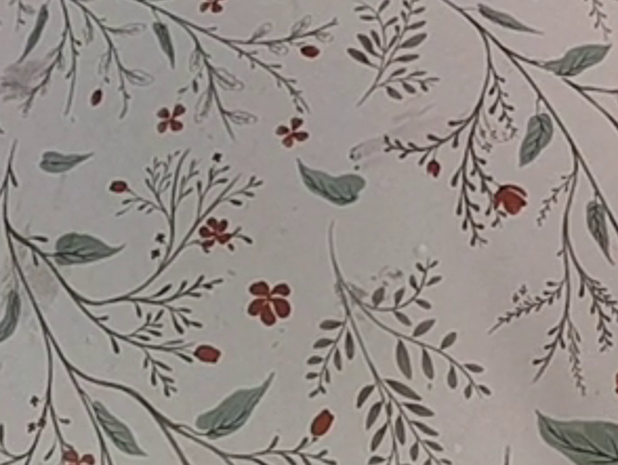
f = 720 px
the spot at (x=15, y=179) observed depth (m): 0.30
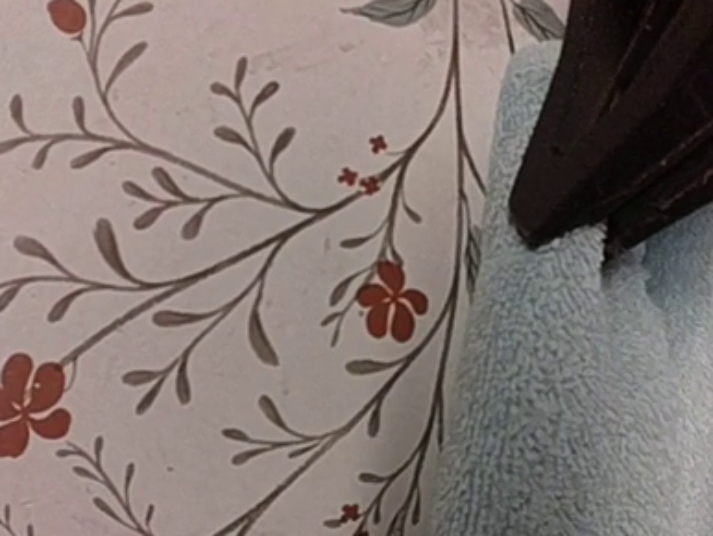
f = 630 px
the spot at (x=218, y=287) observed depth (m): 0.12
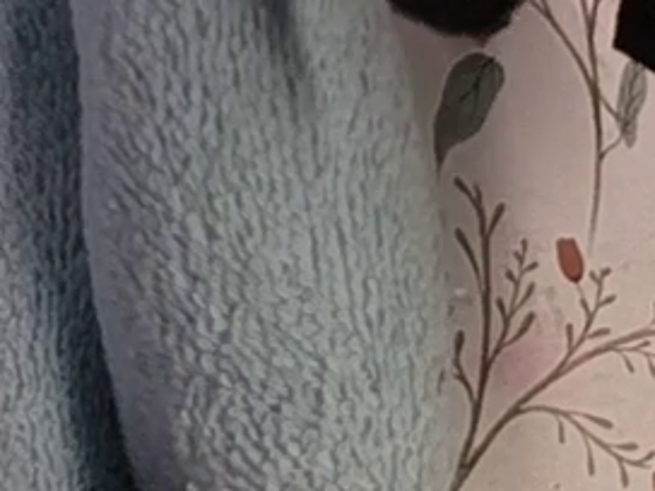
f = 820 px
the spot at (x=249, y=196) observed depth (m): 0.08
